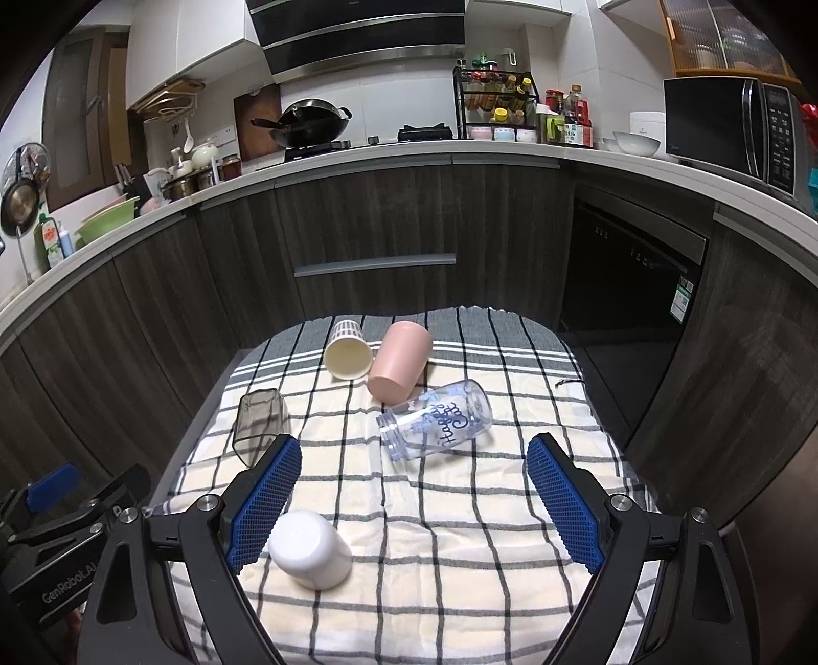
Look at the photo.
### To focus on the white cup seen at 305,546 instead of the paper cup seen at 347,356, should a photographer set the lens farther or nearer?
nearer

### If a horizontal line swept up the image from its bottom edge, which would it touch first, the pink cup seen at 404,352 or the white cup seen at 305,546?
the white cup

